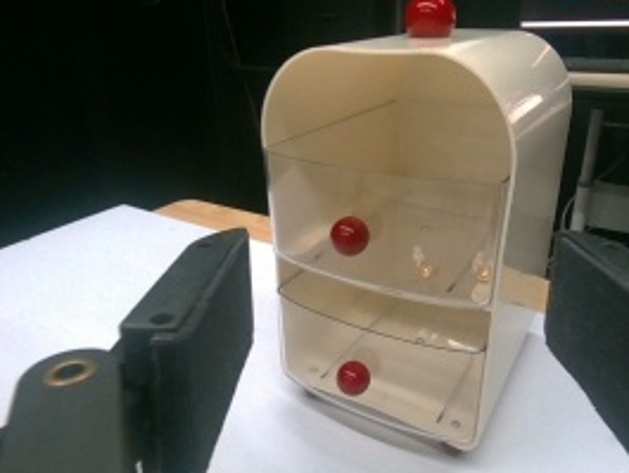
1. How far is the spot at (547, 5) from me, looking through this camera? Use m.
About 1.379 meters
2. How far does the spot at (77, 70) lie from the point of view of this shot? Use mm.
About 1308 millimeters
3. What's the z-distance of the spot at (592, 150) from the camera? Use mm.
About 1450 millimeters
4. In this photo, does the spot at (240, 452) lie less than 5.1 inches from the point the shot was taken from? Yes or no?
No
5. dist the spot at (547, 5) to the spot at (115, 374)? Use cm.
About 161.3 centimeters
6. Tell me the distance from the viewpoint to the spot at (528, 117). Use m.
About 0.217 meters
